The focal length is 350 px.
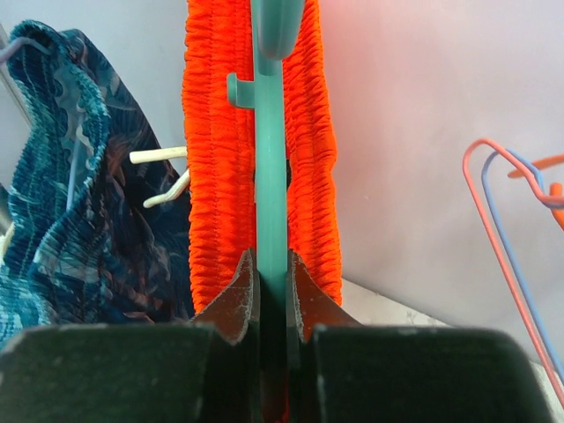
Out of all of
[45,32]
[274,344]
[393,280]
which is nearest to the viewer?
[274,344]

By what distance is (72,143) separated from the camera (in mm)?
242

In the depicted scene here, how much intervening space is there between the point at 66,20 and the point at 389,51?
428mm

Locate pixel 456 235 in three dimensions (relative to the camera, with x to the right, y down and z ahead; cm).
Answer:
(22.4, 3.0, 43.7)

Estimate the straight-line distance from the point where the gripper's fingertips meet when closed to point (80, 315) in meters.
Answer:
0.120

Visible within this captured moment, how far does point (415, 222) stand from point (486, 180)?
0.107 m

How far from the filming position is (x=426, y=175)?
1.287ft

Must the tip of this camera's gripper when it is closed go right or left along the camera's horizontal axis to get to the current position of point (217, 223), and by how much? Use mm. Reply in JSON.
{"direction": "left", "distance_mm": 26}

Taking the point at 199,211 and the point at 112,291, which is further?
the point at 112,291

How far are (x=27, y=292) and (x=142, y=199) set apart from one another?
19.1 centimetres

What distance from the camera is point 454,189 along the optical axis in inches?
15.31

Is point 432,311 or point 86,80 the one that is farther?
point 432,311

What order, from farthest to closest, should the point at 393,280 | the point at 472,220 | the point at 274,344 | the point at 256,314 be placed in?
1. the point at 393,280
2. the point at 472,220
3. the point at 274,344
4. the point at 256,314

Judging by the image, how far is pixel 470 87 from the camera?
30.8 centimetres

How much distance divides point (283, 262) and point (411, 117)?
0.292 meters

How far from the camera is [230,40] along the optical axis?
0.540 feet

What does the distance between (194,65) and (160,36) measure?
30.6 centimetres

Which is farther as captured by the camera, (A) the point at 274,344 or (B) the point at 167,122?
(B) the point at 167,122

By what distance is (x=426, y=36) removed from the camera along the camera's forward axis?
294 mm

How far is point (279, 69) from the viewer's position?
0.118 metres

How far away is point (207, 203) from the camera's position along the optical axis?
0.152m

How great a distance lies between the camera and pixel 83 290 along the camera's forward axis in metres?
0.197

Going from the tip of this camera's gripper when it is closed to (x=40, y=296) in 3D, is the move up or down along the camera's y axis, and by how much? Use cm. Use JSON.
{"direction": "down", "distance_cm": 2.2}

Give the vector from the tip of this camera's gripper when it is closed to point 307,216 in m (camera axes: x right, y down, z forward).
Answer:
(0.014, -0.019, 0.001)

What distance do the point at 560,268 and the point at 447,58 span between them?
294mm

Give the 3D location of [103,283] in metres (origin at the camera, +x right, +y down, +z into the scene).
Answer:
(-0.110, 0.044, 0.213)

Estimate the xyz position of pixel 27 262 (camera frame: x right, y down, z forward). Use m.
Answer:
(-0.157, 0.031, 0.212)
